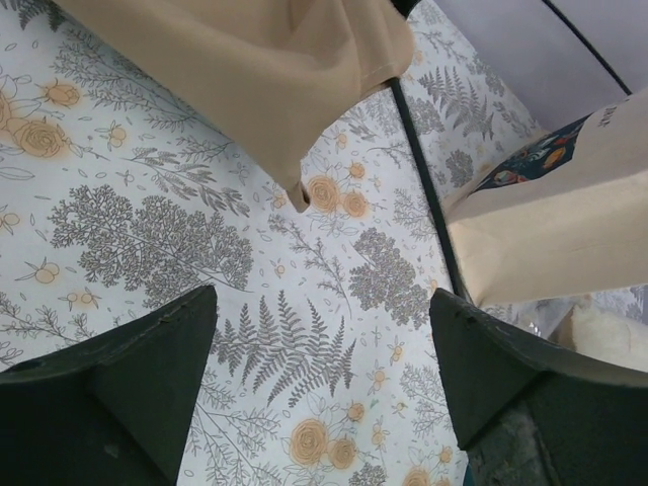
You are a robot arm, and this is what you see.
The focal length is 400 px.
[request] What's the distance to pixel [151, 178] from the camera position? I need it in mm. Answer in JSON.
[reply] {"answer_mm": 319}
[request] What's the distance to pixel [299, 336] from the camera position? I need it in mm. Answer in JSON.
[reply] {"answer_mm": 368}
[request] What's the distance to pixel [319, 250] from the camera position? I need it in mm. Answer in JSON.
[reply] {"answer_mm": 394}
